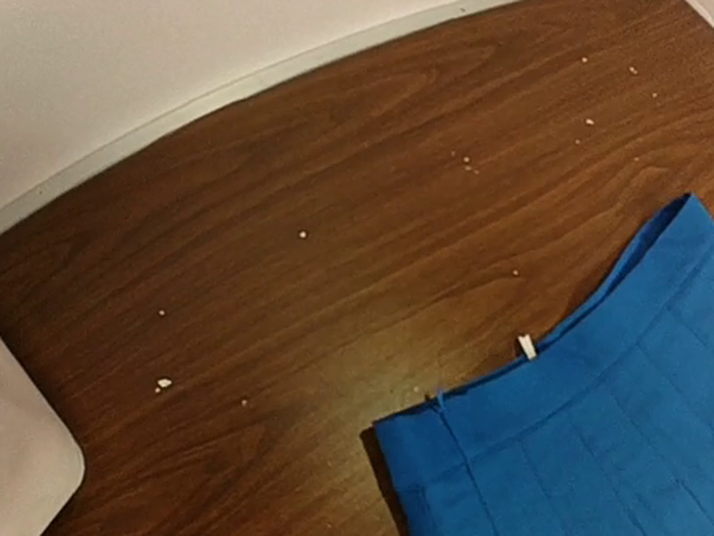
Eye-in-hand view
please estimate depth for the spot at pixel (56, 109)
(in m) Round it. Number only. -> 0.35
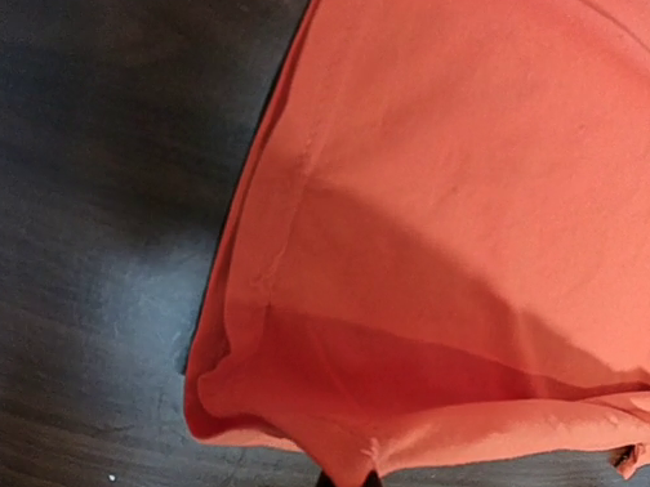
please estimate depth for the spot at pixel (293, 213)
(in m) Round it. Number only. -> 0.14
